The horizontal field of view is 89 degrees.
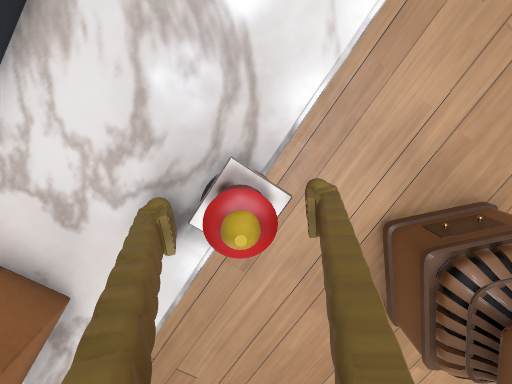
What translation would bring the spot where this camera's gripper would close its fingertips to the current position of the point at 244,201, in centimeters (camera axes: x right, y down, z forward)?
(0.6, -0.9, -4.9)

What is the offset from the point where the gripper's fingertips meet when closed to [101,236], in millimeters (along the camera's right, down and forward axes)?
(-126, 24, 6)

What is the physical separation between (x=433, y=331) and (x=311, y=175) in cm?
78.2

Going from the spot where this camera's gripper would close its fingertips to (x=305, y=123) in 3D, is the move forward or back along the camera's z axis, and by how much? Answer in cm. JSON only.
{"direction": "forward", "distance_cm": 88.3}

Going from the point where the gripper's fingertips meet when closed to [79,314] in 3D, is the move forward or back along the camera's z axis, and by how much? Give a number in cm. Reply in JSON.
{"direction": "forward", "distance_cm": 2.6}

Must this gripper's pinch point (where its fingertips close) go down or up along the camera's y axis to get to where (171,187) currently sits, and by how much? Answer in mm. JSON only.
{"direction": "up", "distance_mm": 20}

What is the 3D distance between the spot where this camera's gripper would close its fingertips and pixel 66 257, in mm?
167

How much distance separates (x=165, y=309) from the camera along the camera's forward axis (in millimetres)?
264

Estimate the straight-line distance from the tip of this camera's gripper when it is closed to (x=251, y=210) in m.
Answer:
0.05

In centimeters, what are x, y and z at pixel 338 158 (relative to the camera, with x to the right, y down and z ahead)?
(36.6, -14.9, 116.7)

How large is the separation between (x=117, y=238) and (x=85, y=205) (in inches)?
1.55

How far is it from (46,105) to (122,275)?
6.69 inches

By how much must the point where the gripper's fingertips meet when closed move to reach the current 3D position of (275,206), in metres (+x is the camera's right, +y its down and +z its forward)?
(0.031, -0.004, -0.006)

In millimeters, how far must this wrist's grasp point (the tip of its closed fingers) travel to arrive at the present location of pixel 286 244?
1072

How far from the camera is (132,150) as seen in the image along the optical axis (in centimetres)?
22.0

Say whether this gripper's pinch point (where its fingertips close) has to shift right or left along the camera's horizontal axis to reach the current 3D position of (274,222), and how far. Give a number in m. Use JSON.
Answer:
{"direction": "right", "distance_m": 0.028}

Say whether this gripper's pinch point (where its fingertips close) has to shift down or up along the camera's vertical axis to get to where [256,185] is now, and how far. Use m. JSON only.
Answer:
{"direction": "up", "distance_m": 0.022}

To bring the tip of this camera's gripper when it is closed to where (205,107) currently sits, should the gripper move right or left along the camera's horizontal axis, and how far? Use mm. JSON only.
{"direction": "left", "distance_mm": 27}

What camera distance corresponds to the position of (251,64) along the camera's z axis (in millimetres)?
207

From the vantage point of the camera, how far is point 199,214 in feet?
0.73
